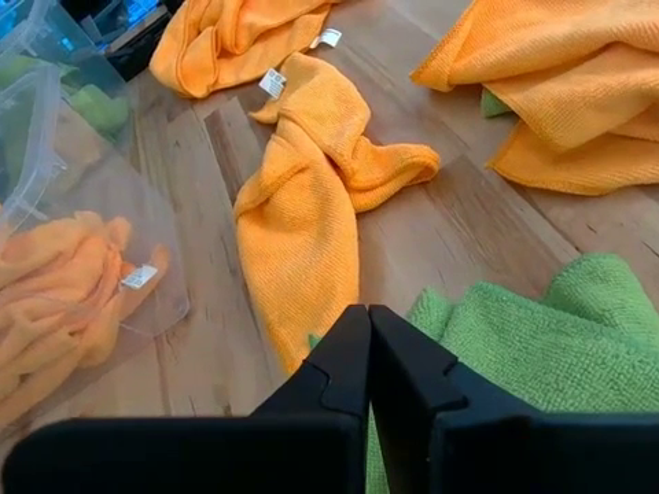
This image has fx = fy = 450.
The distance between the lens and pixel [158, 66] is 51.9cm.
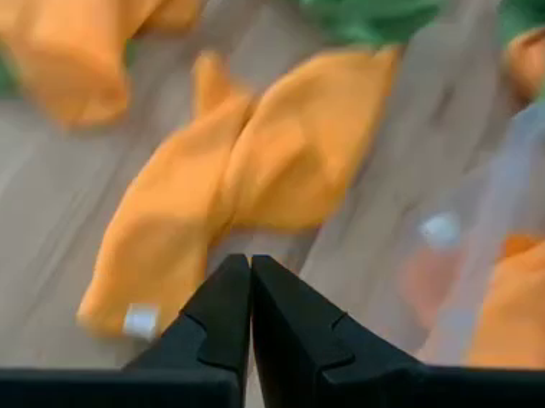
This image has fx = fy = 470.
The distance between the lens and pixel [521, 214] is 42.4cm.
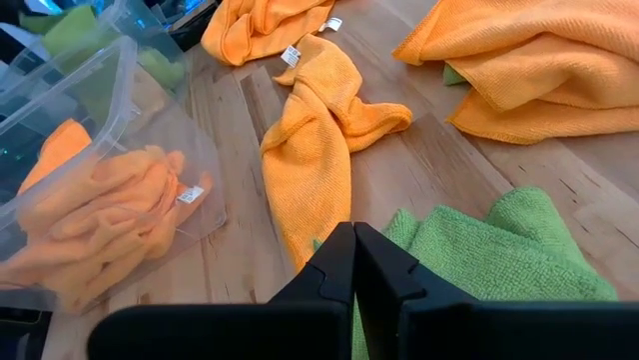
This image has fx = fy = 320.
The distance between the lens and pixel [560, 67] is 21.1cm.
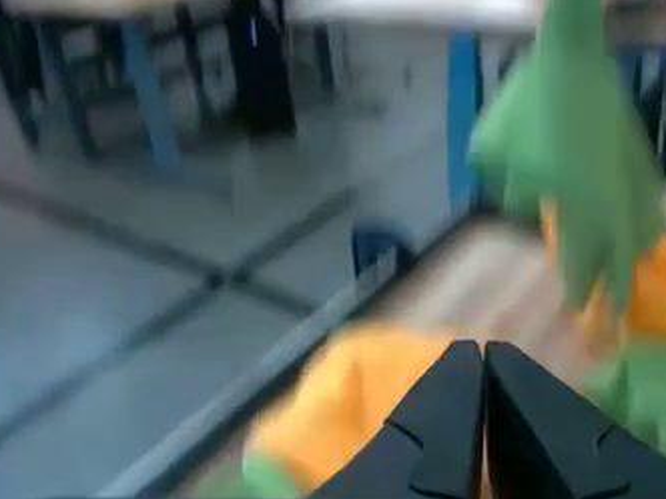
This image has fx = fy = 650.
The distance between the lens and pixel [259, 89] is 364.5cm.
